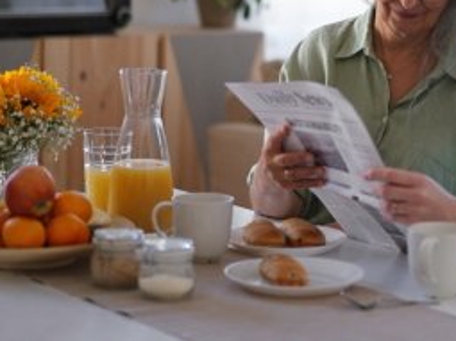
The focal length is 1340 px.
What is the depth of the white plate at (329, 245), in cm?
185.5
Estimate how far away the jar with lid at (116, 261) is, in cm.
165.2
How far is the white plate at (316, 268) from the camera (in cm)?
170.4
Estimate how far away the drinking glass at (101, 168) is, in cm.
197.1
